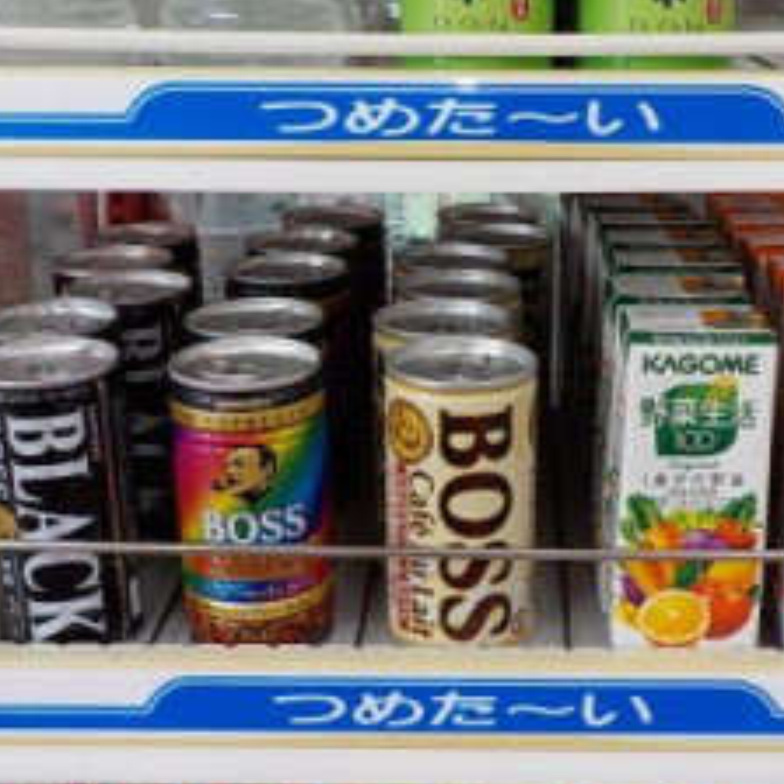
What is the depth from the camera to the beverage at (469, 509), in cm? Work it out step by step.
Edge pixels: (459, 335), (459, 645)
Real span parallel to the image plane ≈ 11.1 cm
Apparent span = 645 - 335 = 310 px
Focal length ≈ 1450 px
Distance from the camera = focal length * real span / apparent span = 1450 * 11.1 / 310 = 51.9 cm
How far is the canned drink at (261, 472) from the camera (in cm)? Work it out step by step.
Edge pixels: (247, 337), (265, 646)
Real span parallel to the image plane ≈ 11.0 cm
Apparent span = sqrt((265 - 247)^2 + (646 - 337)^2) = 310 px
Distance from the camera = focal length * real span / apparent span = 1450 * 11.0 / 310 = 51.5 cm
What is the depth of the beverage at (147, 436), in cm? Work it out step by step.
Edge pixels: (142, 270), (142, 538)
Real span parallel to the image plane ≈ 11.4 cm
Apparent span = 538 - 270 = 268 px
Distance from the camera = focal length * real span / apparent span = 1450 * 11.4 / 268 = 61.7 cm
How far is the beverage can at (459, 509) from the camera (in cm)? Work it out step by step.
Edge pixels: (459, 335), (459, 645)
Real span parallel to the image plane ≈ 11.1 cm
Apparent span = 645 - 335 = 310 px
Distance from the camera = focal length * real span / apparent span = 1450 * 11.1 / 310 = 51.9 cm
